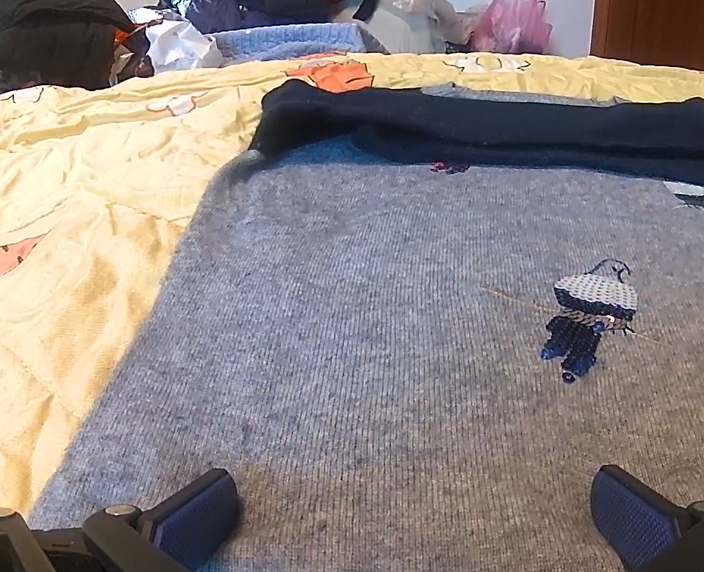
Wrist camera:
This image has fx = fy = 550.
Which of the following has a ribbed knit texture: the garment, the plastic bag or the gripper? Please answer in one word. Garment
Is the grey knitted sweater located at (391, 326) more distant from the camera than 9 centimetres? Yep
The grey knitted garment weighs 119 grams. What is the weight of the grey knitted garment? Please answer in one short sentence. The grey knitted garment weighs 119 grams.
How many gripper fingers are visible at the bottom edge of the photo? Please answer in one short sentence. There are two gripper fingers visible.
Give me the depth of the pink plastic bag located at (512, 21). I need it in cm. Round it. Approximately 180 centimetres.
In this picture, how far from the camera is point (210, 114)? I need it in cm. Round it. Around 45 centimetres.
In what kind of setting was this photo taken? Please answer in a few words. Indoors, on a bed.
